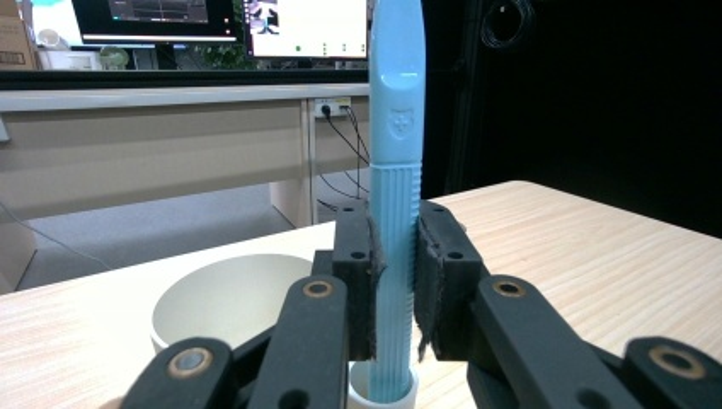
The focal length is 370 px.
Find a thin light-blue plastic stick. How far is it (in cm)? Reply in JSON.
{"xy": [397, 72], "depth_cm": 8.1}
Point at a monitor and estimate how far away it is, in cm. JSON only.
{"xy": [309, 29], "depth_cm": 173.7}
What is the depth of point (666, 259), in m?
0.37
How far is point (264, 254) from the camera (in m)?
0.18
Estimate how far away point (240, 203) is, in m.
2.30
